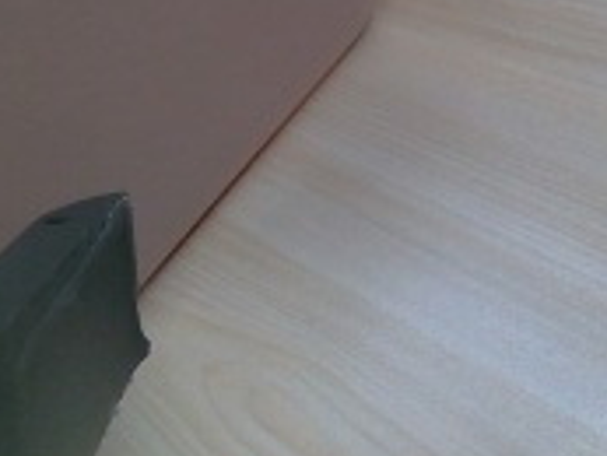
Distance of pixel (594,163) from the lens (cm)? Its depth is about 19.9 cm.
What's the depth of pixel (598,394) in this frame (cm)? Roughly 17.1 cm from the viewpoint.
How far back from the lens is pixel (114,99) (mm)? I'd estimate 185 mm.
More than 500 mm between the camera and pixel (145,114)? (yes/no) no
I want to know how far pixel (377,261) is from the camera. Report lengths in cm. The camera is 20.5 cm from pixel (377,261).
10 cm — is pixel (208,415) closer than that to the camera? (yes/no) no
